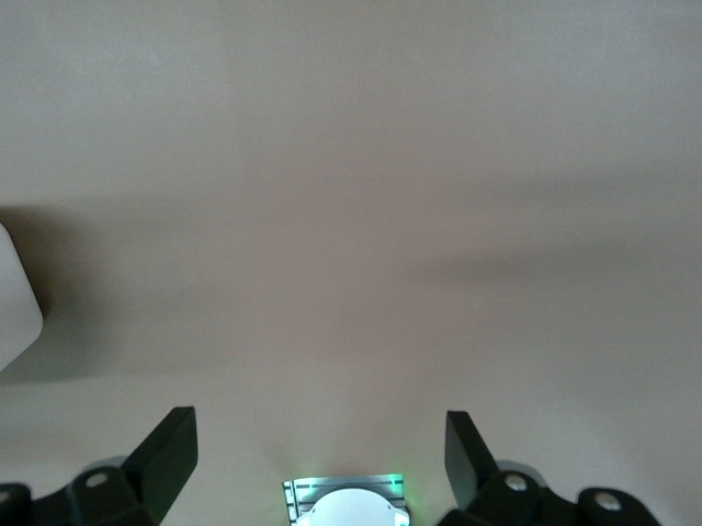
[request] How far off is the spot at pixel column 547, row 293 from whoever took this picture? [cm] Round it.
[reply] 57 centimeters.
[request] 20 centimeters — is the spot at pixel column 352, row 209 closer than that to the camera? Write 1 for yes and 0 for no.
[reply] 0
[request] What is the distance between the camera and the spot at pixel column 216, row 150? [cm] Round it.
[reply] 50 centimeters.
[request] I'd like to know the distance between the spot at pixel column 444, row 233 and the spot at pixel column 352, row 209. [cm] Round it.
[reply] 12 centimeters.
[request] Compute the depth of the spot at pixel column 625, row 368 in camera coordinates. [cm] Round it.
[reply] 61 centimeters.
